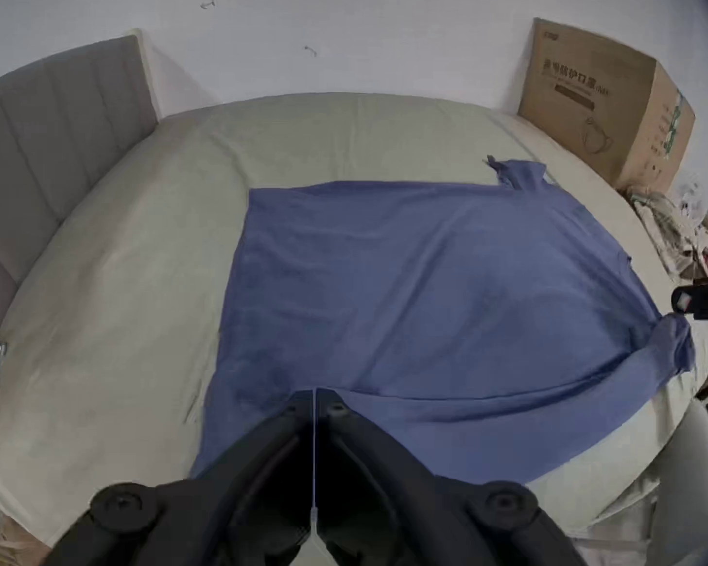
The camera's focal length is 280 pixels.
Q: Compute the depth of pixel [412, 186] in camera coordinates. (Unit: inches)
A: 16 in
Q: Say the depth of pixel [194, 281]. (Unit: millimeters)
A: 261 mm
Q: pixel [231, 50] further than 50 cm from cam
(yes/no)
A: Yes
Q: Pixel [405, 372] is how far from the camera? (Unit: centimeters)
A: 22 cm
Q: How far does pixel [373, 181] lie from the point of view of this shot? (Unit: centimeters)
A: 40 cm
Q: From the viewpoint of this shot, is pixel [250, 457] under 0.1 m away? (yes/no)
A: Yes
